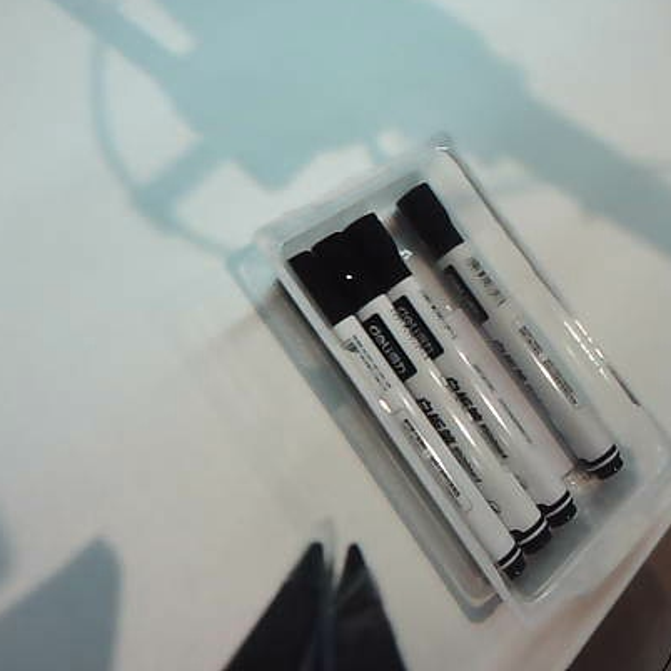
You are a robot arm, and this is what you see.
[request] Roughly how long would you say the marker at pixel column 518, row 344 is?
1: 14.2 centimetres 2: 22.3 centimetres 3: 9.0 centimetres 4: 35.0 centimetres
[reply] 1
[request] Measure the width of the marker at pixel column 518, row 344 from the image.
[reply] 1.7 centimetres
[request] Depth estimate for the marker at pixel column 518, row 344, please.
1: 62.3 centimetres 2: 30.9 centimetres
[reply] 2
